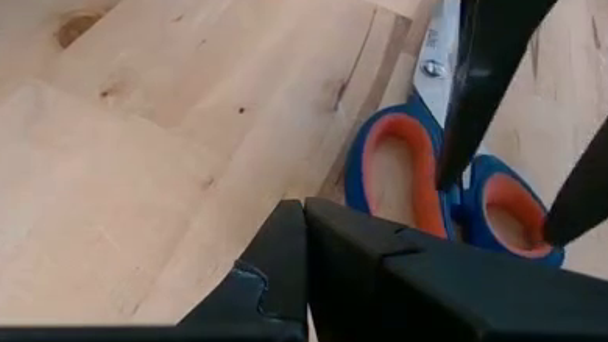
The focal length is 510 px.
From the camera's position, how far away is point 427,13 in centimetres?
28.5

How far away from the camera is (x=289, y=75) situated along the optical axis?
0.227 metres

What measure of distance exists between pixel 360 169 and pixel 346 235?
116 millimetres

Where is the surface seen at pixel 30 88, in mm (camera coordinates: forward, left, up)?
(187, 107, 32)

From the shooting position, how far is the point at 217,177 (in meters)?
0.185

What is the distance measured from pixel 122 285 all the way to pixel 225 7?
151mm

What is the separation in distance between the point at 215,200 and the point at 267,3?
0.409ft

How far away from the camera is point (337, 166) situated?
0.665ft

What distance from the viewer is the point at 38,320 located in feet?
0.455

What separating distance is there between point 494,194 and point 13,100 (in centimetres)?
18.9

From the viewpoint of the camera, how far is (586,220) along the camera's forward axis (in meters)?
0.160

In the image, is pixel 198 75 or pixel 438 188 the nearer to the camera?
pixel 438 188

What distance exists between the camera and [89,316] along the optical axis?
0.469 ft

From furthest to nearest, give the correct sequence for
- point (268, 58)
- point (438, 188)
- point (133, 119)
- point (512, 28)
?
point (268, 58), point (133, 119), point (438, 188), point (512, 28)

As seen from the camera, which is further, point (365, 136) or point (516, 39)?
point (365, 136)

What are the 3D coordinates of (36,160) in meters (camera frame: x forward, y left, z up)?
(0.169, 0.093, 0.004)

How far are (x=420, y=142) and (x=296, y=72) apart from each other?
2.50 inches

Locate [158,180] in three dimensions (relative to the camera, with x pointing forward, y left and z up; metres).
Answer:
(0.177, 0.052, -0.003)

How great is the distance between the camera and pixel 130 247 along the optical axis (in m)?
0.159

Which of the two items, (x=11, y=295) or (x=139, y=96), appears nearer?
(x=11, y=295)

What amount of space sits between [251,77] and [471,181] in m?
0.101

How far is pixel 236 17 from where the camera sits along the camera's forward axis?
0.797ft

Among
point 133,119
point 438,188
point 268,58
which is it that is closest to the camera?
point 438,188
